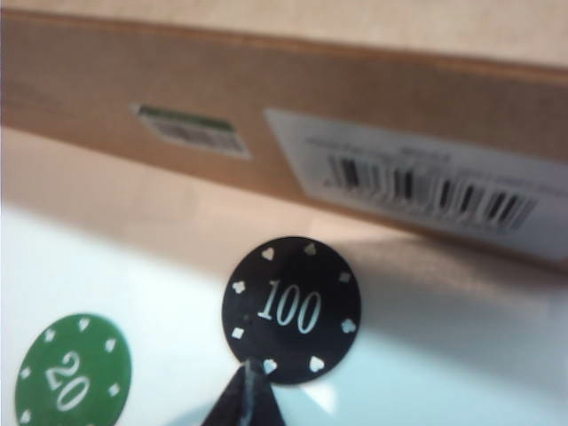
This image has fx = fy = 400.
Compute the norm of the vector from the point at (97,138) to the long brown rectangular box @ (177,80). Use cm. Roughly is fine. Say it as you would aloud.
Answer:
seven centimetres
Looking at this photo, what's the depth of the black chip @ (291,309)? Use cm. Roughly is fine. Say it as you would aloud.
Answer:
eleven centimetres
Which of these two is further from the camera: the point at (279,320), the long brown rectangular box @ (177,80)?
Answer:
the point at (279,320)
Where along the depth axis is the point at (322,59), counting from the camera? Use cm. Roughly is fine. Say it as you would aloud.
Answer:
five centimetres
depth from camera for the point at (42,129)
Use cm. Roughly is fine. Say it as you would aloud.
Answer:
fourteen centimetres
In this photo, does the point at (414,106) lie less than 8 centimetres from the point the shot was taken from? Write 1 for yes and 0 for no.
Answer:
1
What's the depth of the point at (81,240) in this frame? Use cm. Roughly is fine. Say it as you would aloud.
Answer:
fourteen centimetres
